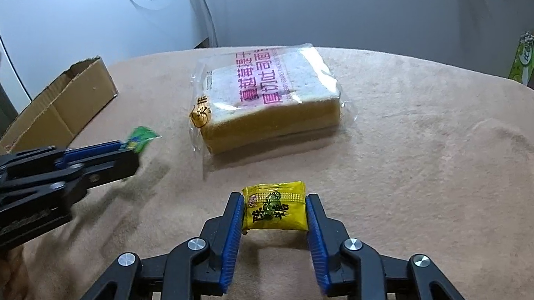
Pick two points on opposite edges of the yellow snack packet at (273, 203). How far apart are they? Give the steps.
Physical size: about 2.4 cm
Edge pixels: (273, 184), (275, 229)
Size in the image = sqrt((275 - 273)^2 + (229 - 184)^2) = 45 px
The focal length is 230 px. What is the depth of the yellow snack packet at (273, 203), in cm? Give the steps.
Depth = focal length * physical size / size in the image = 230 * 2.4 / 45 = 12.3 cm
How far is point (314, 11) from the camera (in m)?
0.610
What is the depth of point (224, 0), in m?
0.668
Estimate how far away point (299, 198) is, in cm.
11.8
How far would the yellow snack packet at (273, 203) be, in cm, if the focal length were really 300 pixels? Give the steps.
Depth = focal length * physical size / size in the image = 300 * 2.4 / 45 = 16.0 cm
